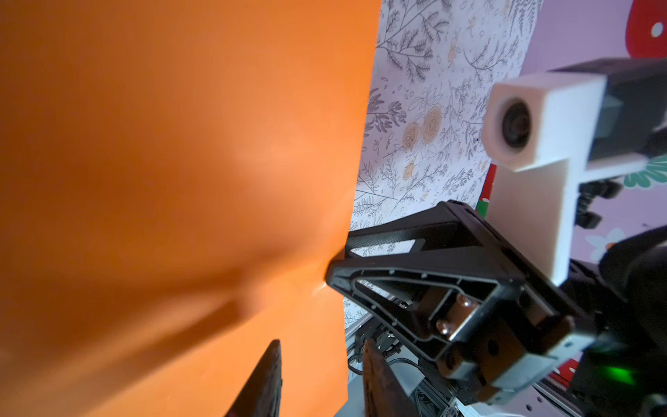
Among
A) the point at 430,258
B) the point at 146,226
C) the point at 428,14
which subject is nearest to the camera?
the point at 146,226

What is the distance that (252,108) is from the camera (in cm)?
6.3

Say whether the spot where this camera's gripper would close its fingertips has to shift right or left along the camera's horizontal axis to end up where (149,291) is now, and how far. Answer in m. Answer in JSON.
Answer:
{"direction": "left", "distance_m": 0.053}

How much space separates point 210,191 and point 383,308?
4.18 inches

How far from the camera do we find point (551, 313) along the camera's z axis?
0.098m

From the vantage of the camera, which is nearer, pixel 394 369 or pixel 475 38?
pixel 475 38

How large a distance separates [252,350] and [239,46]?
11.9cm

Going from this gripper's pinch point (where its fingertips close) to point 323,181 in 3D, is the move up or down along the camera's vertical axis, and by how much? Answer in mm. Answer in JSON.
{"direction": "up", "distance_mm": 66}

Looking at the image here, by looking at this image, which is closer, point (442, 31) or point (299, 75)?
point (299, 75)

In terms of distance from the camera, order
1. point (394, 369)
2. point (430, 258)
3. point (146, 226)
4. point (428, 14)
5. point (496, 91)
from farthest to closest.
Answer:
point (394, 369) → point (428, 14) → point (430, 258) → point (496, 91) → point (146, 226)

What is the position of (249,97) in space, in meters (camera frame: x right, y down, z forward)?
(-0.019, -0.030, 0.061)

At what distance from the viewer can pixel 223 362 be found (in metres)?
0.108

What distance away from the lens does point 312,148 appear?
86 millimetres

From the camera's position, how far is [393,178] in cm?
26.6

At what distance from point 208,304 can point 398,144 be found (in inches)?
8.93

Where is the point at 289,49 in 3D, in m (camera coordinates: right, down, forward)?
(-0.009, -0.043, 0.063)

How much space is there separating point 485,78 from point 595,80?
0.307 m

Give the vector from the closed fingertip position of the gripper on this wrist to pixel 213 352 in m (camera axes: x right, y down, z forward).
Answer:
(-0.046, 0.002, 0.006)

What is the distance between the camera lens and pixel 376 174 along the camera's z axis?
244mm

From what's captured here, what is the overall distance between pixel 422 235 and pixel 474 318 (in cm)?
4.8

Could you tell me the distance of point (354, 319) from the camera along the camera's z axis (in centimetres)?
33.7

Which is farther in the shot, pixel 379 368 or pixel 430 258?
pixel 430 258

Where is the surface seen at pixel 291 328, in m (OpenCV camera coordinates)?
(-0.018, 0.058, 0.133)

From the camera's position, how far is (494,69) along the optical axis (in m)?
0.319

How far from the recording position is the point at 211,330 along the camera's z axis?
9.4cm

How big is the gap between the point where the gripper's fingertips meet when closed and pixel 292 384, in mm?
84
